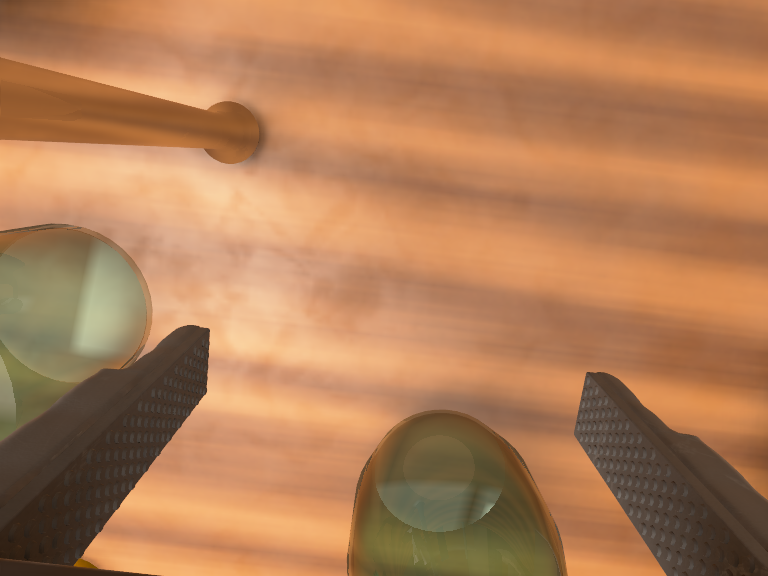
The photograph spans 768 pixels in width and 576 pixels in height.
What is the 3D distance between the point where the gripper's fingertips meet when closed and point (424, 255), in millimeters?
118

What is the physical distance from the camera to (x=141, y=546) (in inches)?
13.77

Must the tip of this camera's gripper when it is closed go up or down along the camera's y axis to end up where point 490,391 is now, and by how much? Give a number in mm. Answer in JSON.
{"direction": "down", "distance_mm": 25}

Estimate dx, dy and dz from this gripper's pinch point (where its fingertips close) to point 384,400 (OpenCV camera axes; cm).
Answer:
(-0.4, 3.0, 12.3)

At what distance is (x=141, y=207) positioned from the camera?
1.007ft

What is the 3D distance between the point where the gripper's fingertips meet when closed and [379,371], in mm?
121

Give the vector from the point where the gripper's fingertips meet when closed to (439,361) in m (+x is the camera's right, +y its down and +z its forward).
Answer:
(0.026, 0.008, 0.118)

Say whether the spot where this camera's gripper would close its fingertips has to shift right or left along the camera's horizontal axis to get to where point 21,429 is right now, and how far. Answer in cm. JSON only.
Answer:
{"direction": "left", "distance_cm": 7.8}

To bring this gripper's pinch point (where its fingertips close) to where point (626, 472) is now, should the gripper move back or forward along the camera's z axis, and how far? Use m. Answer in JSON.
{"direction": "back", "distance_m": 0.040}

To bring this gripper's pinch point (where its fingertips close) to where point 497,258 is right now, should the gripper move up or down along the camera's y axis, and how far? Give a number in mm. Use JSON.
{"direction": "up", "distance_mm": 48}

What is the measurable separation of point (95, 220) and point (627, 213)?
27.5 cm

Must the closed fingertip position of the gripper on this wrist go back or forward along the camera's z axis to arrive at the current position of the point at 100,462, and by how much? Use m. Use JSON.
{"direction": "back", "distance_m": 0.079}

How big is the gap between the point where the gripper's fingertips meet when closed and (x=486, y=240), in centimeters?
12.8

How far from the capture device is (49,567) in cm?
7.1

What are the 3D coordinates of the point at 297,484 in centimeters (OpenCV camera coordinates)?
(-5.0, 11.2, 34.0)

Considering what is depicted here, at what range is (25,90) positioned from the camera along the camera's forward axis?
116 millimetres

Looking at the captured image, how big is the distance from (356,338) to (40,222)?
6.89 inches

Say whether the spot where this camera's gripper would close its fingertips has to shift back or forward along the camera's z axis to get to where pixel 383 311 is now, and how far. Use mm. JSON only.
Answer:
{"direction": "forward", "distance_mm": 112}

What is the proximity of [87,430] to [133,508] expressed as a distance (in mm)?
253

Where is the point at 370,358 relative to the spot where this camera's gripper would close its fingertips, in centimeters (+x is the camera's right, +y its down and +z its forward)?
(-1.1, 0.6, 11.8)
